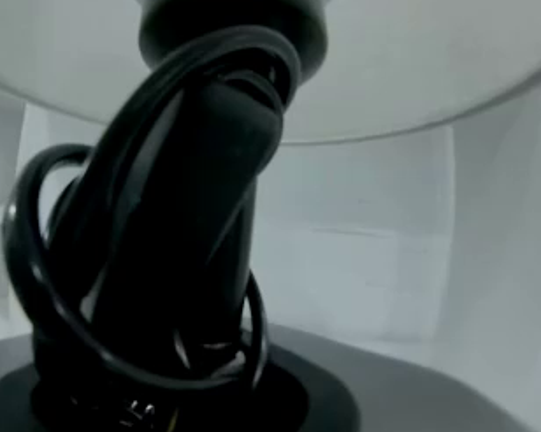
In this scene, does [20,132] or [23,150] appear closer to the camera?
[23,150]

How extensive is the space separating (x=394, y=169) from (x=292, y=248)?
0.26 meters

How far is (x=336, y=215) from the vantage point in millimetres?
543

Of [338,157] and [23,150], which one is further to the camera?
[338,157]

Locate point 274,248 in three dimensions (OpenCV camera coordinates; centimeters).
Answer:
(1.0, 6.4, 54.1)

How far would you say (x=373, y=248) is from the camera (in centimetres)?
54.5

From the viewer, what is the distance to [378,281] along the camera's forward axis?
547 mm

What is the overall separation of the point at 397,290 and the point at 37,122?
71.6 cm

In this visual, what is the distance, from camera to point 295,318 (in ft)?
1.78

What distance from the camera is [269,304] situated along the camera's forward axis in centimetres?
54.1

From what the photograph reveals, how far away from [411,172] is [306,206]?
0.23 meters

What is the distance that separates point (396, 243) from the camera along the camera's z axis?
1.790 feet

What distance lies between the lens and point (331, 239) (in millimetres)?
544

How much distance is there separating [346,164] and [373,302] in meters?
0.28

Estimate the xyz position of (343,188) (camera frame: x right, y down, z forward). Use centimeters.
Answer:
(14.3, -5.1, 54.2)

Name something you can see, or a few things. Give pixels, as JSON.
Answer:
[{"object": "stem", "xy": [171, 246]}]

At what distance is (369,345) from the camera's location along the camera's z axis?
0.54m
